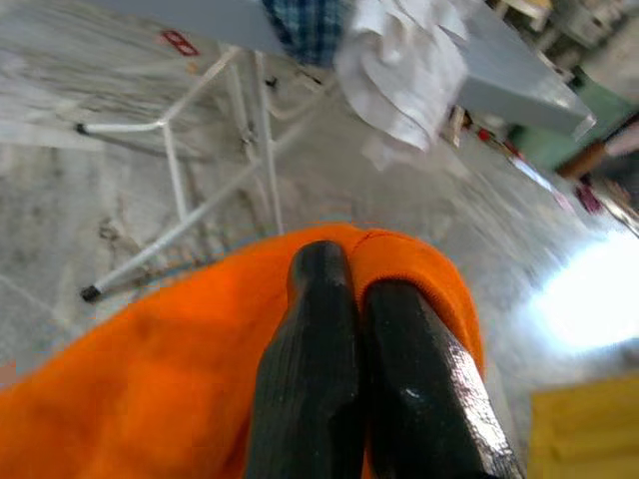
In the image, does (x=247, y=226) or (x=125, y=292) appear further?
(x=247, y=226)

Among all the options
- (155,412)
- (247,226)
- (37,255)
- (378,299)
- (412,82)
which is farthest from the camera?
(247,226)

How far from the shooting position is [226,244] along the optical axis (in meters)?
1.06

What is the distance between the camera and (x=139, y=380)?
103mm

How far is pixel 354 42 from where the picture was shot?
35.9cm

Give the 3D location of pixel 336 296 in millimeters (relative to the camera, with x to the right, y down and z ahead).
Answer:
(2, 10, 67)

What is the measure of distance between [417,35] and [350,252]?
39.2 cm

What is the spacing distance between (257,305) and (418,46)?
0.40 m

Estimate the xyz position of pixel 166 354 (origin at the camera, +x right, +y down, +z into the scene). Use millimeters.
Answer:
(-40, 30, 104)

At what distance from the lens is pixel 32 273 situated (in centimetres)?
81.6

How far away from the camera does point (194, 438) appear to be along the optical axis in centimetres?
9.6

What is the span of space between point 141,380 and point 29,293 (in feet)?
2.89

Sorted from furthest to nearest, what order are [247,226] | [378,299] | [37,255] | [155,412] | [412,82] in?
[247,226] > [37,255] > [412,82] > [155,412] > [378,299]

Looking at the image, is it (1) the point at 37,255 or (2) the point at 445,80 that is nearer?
(2) the point at 445,80

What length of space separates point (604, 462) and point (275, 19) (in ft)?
3.55

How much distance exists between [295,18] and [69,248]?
78.6 cm

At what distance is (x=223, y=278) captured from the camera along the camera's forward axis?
11.1 centimetres

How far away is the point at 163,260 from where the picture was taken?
37.39 inches

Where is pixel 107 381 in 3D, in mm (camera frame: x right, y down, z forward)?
(-57, 37, 106)

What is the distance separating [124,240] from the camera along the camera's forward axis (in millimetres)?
933

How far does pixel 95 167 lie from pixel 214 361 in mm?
1087

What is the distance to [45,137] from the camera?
3.298 ft

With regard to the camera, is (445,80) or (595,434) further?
(595,434)
